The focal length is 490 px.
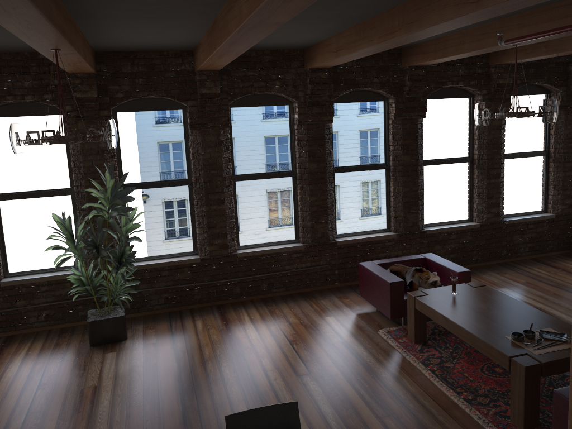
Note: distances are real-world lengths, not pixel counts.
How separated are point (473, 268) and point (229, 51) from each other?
17.7ft

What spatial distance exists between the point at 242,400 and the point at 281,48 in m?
4.25

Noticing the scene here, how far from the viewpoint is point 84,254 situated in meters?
5.80

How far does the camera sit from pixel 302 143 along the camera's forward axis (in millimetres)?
6897

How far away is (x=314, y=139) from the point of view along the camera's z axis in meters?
6.90

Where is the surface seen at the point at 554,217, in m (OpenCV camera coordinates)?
(4.47, 0.43, 8.23)

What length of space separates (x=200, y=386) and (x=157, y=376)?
521mm

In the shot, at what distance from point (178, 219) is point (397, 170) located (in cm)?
326

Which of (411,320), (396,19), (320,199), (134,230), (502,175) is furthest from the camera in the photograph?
(502,175)

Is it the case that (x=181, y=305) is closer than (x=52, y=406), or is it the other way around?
(x=52, y=406)

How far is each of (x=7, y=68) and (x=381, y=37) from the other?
4.26 m

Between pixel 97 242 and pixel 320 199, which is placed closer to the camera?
pixel 97 242

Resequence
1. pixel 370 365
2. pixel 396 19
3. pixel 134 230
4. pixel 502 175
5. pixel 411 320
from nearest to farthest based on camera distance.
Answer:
pixel 396 19 → pixel 370 365 → pixel 411 320 → pixel 134 230 → pixel 502 175

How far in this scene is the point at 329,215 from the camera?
7144mm

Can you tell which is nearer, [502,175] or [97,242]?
[97,242]

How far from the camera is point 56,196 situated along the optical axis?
6234mm

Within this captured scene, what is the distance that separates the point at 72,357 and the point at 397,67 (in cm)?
557

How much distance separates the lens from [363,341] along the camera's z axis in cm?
550

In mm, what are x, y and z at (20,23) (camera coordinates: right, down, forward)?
(-1581, -999, 2945)

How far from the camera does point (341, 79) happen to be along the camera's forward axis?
686 centimetres

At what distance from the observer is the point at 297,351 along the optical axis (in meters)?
5.33

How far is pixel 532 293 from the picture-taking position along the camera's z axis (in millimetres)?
6649

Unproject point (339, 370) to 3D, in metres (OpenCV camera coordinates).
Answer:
(0.53, 1.77, 4.90)
